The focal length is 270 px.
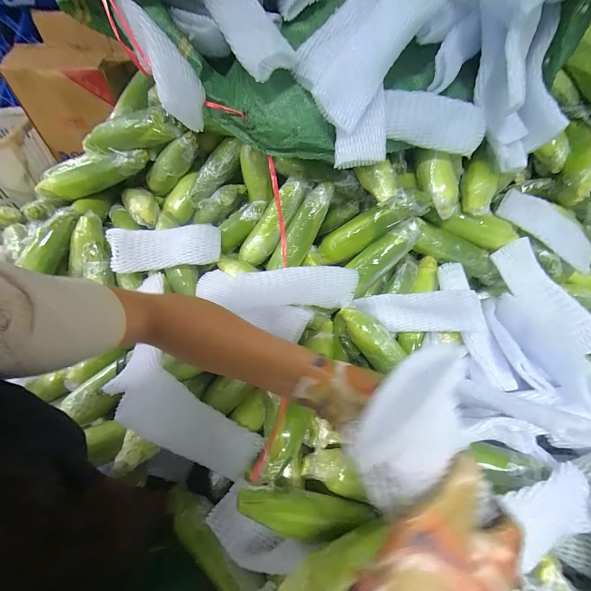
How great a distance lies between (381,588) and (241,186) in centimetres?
54.2

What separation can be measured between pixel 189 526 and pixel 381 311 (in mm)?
432

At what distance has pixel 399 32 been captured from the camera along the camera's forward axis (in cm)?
35.4

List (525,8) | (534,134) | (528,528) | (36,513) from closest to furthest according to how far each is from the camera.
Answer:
(528,528) → (525,8) → (36,513) → (534,134)

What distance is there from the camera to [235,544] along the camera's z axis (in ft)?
1.180

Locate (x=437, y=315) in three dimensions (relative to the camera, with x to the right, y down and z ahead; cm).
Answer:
(20.9, 2.9, 40.6)

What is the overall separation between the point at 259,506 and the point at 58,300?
0.298 meters

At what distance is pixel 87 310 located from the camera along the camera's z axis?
0.798 feet

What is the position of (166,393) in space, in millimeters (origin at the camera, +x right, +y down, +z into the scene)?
(-165, 125, 349)

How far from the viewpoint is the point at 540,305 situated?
1.524 ft

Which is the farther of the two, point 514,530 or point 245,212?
point 245,212

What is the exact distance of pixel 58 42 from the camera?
0.739 m

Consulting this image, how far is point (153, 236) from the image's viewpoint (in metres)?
0.497

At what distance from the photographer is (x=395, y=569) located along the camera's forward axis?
174 mm

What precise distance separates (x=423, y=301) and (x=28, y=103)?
110.6 cm

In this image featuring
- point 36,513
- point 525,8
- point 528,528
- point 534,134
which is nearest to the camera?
point 528,528

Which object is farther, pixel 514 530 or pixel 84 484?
pixel 84 484

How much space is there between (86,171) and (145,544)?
2.166ft

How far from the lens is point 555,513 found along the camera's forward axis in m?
0.299

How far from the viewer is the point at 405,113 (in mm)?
414

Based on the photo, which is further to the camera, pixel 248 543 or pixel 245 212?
pixel 245 212

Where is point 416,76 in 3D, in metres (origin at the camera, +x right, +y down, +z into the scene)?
(0.189, -0.344, 0.431)

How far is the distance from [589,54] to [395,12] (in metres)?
0.556
